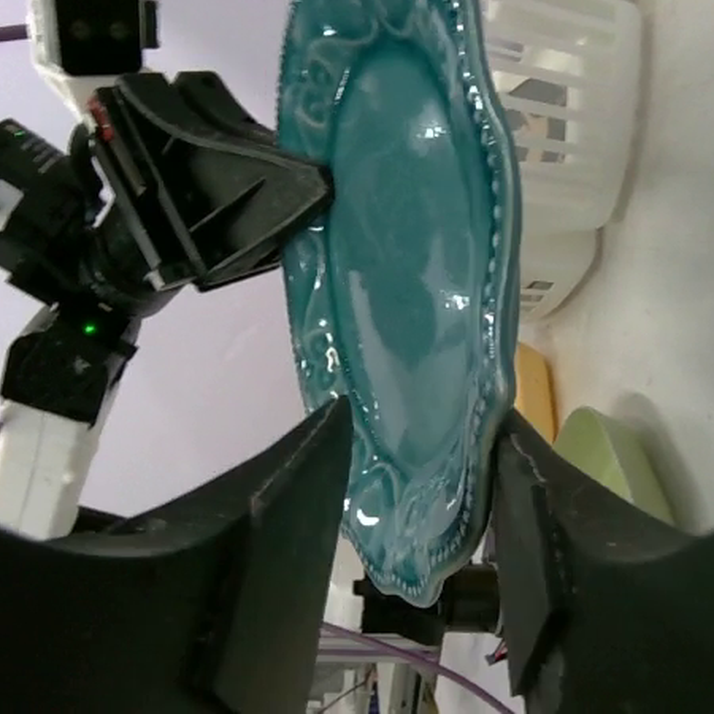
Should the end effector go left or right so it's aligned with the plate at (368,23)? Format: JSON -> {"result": "left"}
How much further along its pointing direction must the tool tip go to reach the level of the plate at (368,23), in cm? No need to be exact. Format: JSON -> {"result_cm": 11}
